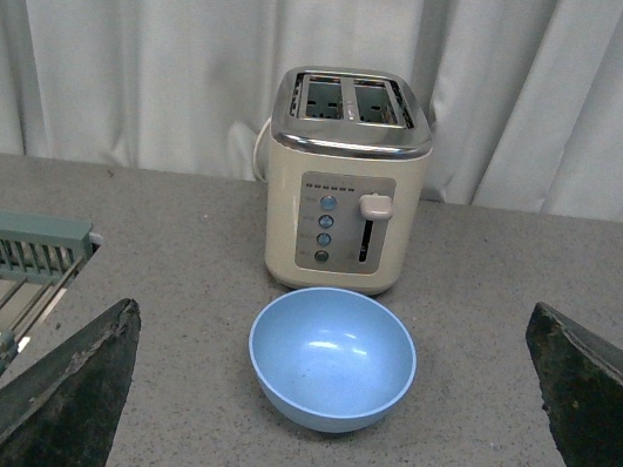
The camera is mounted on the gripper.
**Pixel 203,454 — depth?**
348 mm

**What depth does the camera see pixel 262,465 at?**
347 mm

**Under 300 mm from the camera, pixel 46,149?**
no

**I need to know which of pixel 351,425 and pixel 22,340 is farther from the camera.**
pixel 22,340

